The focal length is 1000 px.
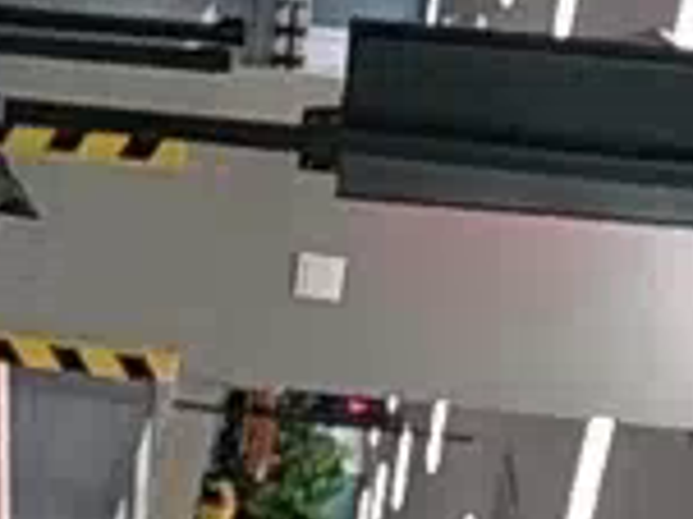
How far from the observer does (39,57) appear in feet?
7.880

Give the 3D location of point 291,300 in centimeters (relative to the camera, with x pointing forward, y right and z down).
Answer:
(258.0, -14.4, 10.2)

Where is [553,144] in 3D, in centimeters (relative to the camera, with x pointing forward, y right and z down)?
(169.7, 35.0, -19.8)

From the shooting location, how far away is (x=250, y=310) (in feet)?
8.498

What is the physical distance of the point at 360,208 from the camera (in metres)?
2.475

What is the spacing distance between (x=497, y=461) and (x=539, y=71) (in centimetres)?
562.7

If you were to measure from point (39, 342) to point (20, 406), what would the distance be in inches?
52.00

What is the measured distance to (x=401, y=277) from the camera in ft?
8.354

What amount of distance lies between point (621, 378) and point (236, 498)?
24.749 feet

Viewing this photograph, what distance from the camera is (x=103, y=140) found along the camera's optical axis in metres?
2.410

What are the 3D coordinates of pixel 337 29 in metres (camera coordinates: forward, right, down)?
(12.362, -0.121, -2.913)

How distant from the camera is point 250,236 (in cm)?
250.6

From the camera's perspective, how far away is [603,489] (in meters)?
4.880

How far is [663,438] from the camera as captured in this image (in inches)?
164.47

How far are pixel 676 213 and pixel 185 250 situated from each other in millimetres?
1235

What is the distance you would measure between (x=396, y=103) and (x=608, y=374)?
1.254m

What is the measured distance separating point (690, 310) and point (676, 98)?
1007 millimetres

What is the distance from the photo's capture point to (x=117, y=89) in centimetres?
255.6
